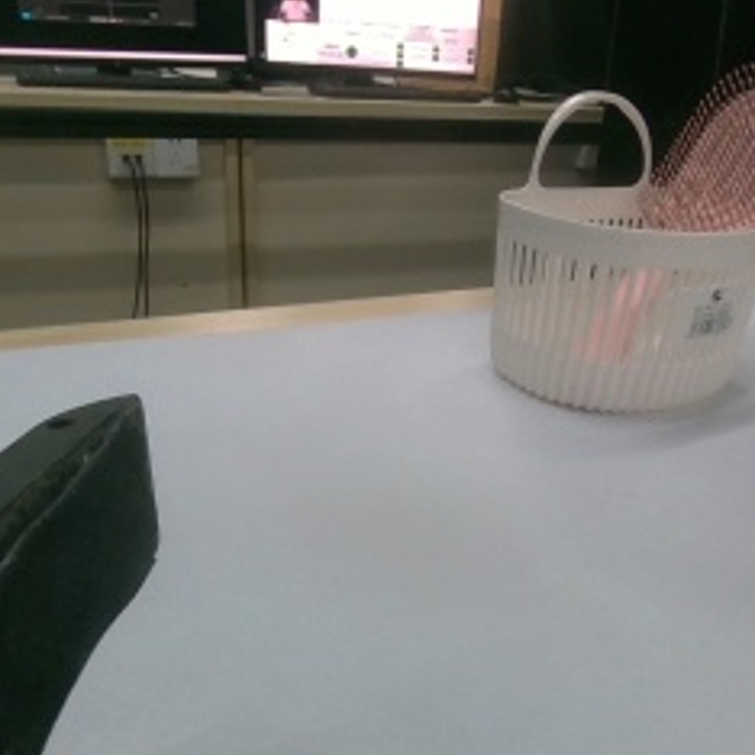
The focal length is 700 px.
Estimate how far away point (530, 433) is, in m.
0.350
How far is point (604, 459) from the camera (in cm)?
33.1
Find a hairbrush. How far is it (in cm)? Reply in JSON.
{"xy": [737, 143], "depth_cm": 39.9}
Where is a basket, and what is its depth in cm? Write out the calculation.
Location: (627, 298)
Edge pixels: (502, 221), (753, 305)
Apparent size = sqrt((753 - 502)^2 + (305 - 221)^2) = 265 px
Physical size ≈ 13.9 cm
Distance = focal length * physical size / apparent size = 700 * 13.9 / 265 = 36.7 cm
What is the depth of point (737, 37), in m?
1.310
